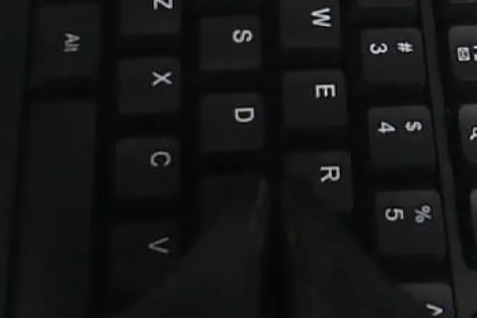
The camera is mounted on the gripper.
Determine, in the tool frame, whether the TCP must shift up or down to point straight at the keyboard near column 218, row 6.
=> up
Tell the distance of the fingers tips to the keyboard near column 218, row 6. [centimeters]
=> 6.6 centimetres
